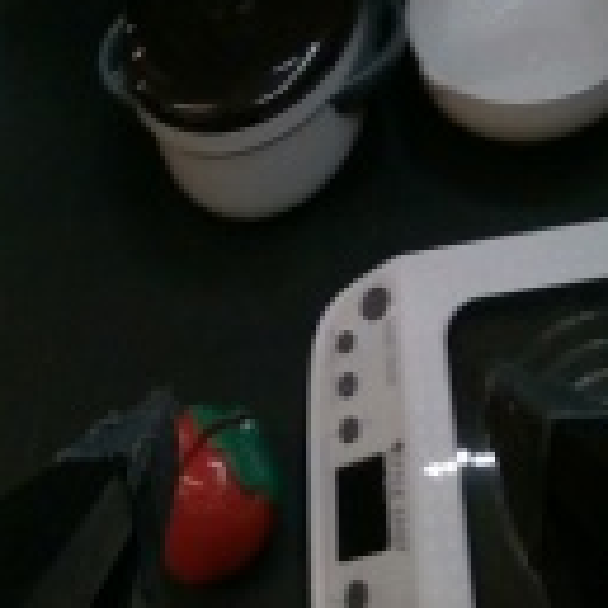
What is the Euclidean distance between the white stove at (445, 553) and the spot at pixel (54, 322)? Answer in a sentence. Between the white stove at (445, 553) and the spot at pixel (54, 322), the distance is 22.2 centimeters.
What's the camera's distance to the white stove at (445, 553)? Answer in a sentence. The distance from the camera to the white stove at (445, 553) is 24.9 centimeters.
Where along the depth axis is the spot at pixel (525, 77), counting from the camera? Answer in a sentence. The camera is separated from the spot at pixel (525, 77) by 36.6 centimeters.
What's the camera depth reading for the spot at pixel (299, 200)? Answer in a sentence. Relative to the camera, the spot at pixel (299, 200) sits at a depth of 36.0 centimeters.
How far away from the viewer does the spot at pixel (11, 553) sit? Answer in a sentence. The camera is separated from the spot at pixel (11, 553) by 8.7 centimeters.
How far off is the spot at pixel (11, 553) from the spot at pixel (30, 176)? Answer in a sentence. Measured in 3D, the distance from the spot at pixel (30, 176) to the spot at pixel (11, 553) is 38.1 centimeters.
